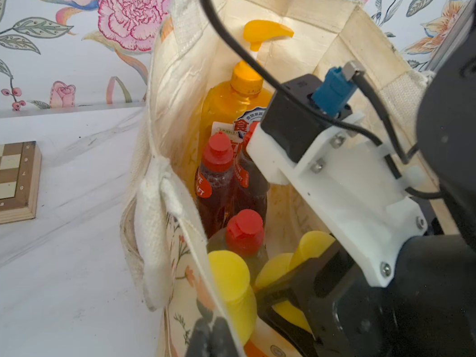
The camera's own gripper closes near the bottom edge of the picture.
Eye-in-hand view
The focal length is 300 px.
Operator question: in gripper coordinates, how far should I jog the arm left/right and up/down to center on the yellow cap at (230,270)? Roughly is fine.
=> 1cm right, 5cm down.
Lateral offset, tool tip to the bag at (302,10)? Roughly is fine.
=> 9cm right.
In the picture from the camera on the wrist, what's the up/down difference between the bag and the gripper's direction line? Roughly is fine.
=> 8cm up.
